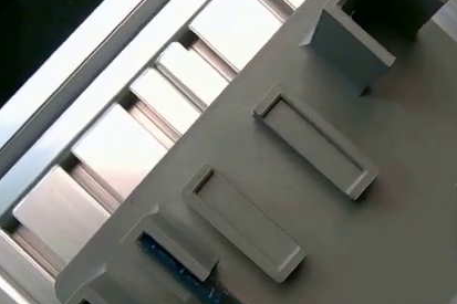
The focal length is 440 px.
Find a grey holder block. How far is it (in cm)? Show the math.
Position in the image: (291, 119)
Edge pixels: (266, 97), (368, 185)
Size in the image = sqrt((368 - 266)**2 + (185 - 97)**2) = 135 px
Actual size ~ 5.7 cm
Depth = focal length * actual size / size in the image = 440 * 5.7 / 135 = 18.6 cm
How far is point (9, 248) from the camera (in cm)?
20.1
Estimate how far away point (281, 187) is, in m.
0.197
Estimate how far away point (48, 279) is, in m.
0.202
